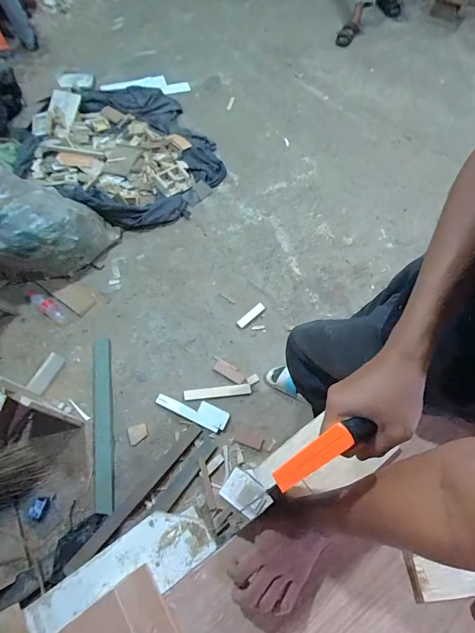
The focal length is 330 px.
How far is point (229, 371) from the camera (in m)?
1.325
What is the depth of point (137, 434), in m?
1.220
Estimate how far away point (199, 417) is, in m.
1.249
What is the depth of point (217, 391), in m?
1.288
